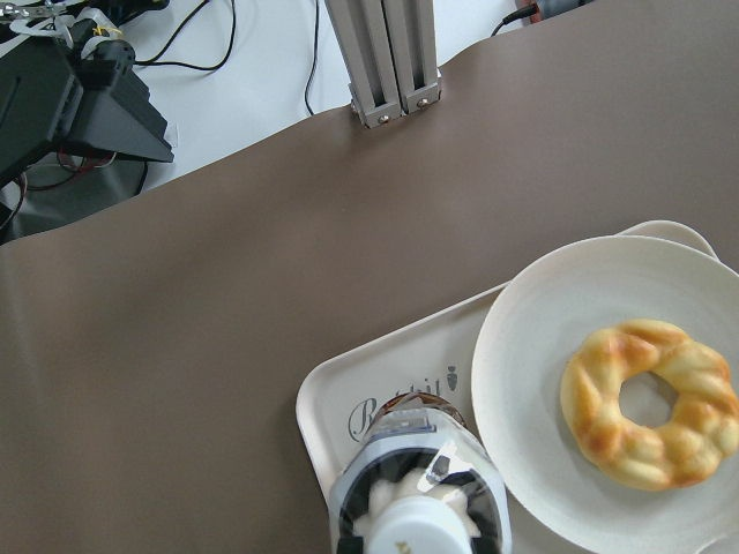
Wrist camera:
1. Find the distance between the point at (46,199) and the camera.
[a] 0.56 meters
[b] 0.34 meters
[a]
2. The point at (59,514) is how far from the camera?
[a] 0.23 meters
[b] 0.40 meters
[b]
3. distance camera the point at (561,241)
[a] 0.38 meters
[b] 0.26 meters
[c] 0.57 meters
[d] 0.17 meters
[a]
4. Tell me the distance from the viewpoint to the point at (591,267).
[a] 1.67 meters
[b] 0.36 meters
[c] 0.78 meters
[b]
